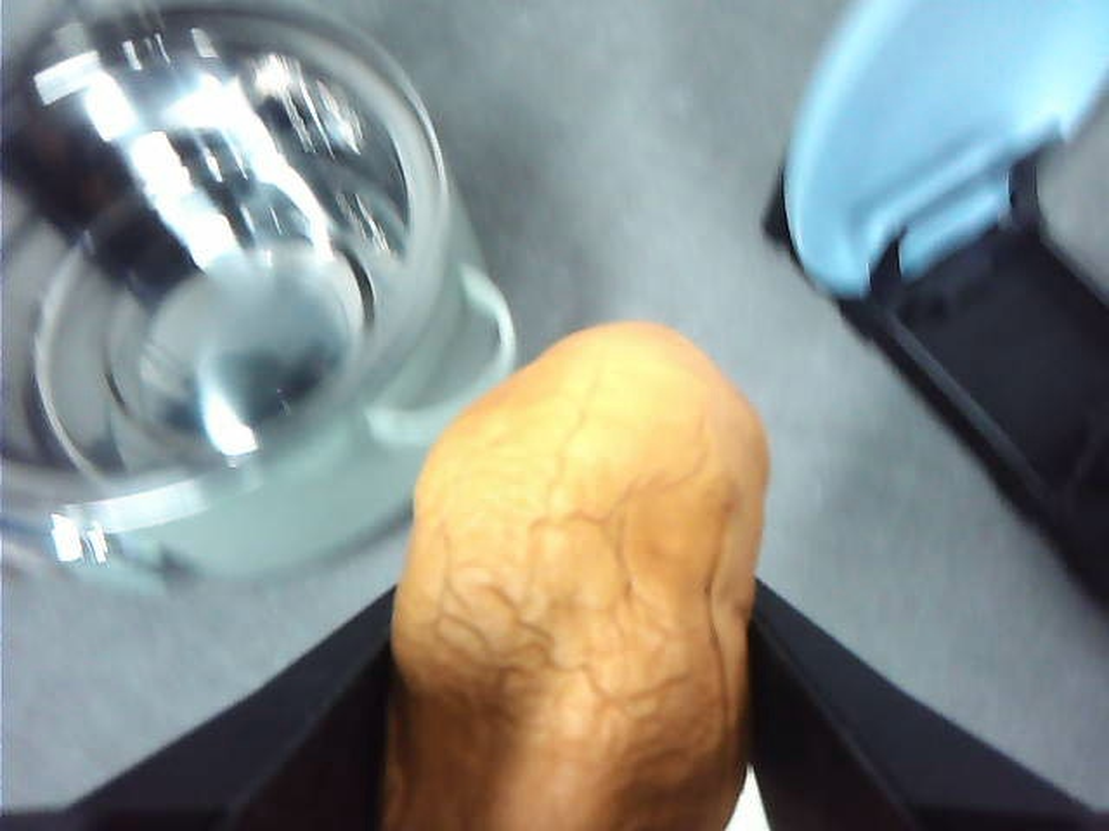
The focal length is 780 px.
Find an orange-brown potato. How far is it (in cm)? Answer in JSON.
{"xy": [576, 596], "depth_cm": 8.7}
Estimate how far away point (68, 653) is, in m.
0.379
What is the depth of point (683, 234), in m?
0.449
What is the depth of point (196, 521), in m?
0.286
